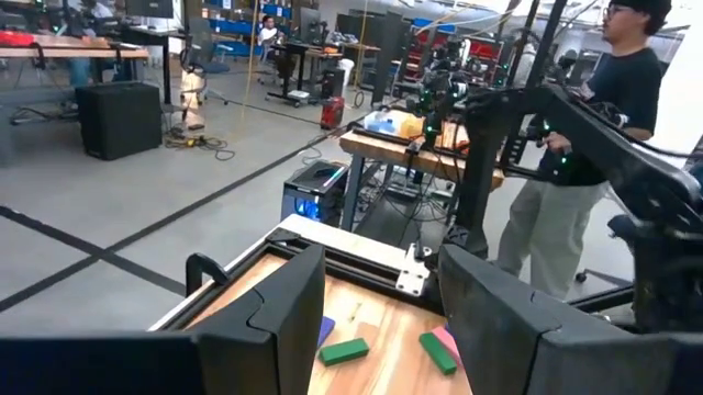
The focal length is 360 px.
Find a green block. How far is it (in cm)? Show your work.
Position in the image: (431, 343)
Edges: (423, 333), (452, 372)
Apparent size = sqrt((452 - 423)**2 + (372 - 333)**2) = 49 px
Physical size ~ 7.7 cm
Depth = focal length * physical size / apparent size = 360 * 7.7 / 49 = 56.6 cm
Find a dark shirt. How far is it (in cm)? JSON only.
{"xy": [623, 83], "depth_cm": 124.6}
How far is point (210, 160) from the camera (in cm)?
340.2
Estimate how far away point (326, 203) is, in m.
1.944
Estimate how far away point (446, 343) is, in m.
0.604
